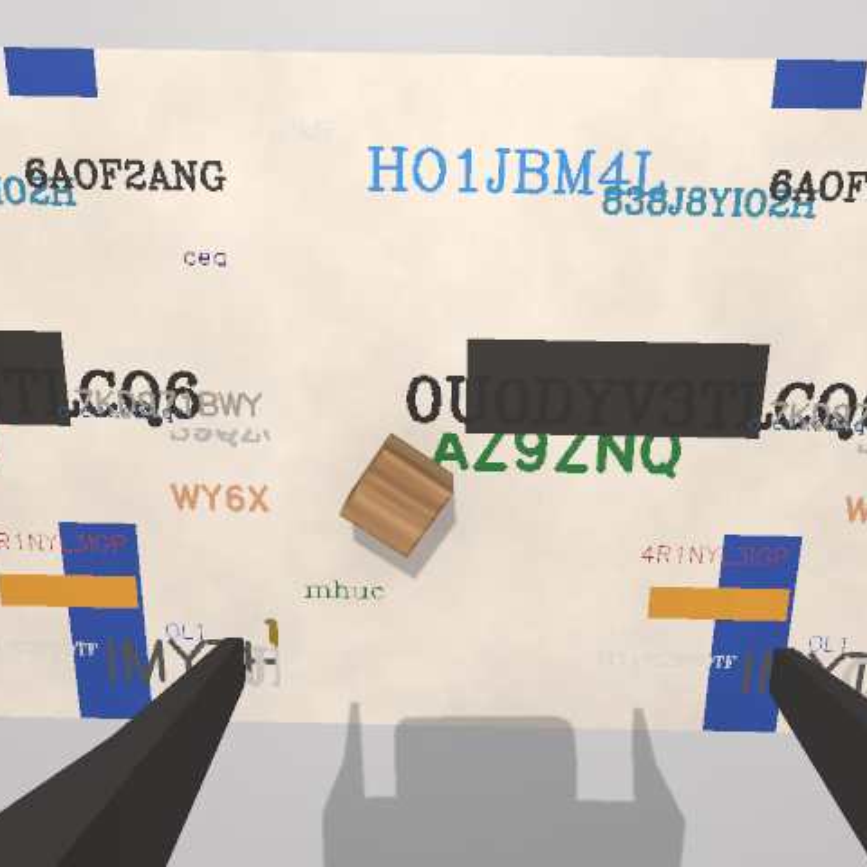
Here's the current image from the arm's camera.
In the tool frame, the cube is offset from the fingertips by 0.028 meters left, 0.003 meters up and 0.093 meters forward.
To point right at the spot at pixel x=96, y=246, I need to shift 0.129 meters left and 0.081 meters up.
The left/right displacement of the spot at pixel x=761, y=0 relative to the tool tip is 0.083 meters right.
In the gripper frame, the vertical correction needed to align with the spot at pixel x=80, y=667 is 0.074 meters down.
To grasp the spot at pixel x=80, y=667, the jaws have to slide left.
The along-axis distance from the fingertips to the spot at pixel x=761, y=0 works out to 0.119 meters.
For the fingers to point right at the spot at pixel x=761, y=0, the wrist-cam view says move up.
